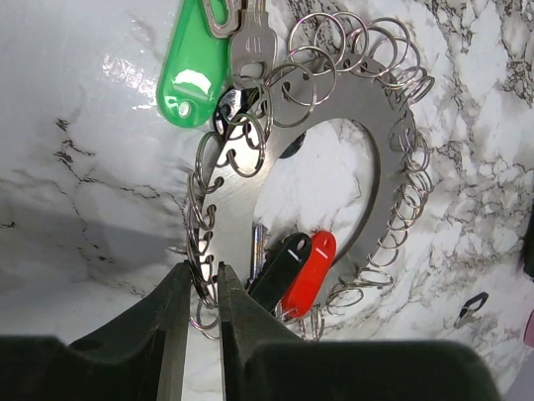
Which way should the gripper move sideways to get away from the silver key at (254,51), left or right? left
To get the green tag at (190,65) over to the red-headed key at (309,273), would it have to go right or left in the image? right
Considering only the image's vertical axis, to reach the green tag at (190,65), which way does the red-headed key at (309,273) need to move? up
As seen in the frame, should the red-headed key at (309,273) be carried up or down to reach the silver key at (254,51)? up
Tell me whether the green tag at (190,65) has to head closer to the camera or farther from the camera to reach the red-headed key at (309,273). farther
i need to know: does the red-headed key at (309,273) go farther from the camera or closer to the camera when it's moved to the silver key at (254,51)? closer
